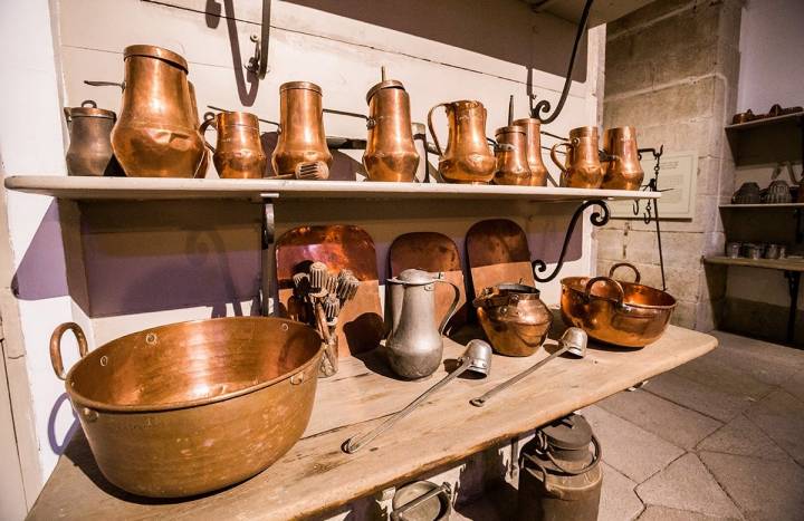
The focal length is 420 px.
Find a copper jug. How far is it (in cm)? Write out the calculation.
Position in the image: (156, 116)
Edges: (149, 46), (163, 176)
Apparent size = √((163 - 149)² + (176 - 46)²) = 131 px
True size ≈ 24.9 cm
Depth = focal length · true size / apparent size = 420 · 24.9 / 131 = 79.8 cm
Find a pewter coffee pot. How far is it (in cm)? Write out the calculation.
Position in the image: (415, 324)
Edges: (412, 378), (419, 270)
Apparent size = √((419 - 412)² + (378 - 270)²) = 108 px
True size ≈ 26.6 cm
Depth = focal length · true size / apparent size = 420 · 26.6 / 108 = 103.4 cm
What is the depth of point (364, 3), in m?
1.236
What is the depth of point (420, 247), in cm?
138.8
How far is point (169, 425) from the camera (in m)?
0.636
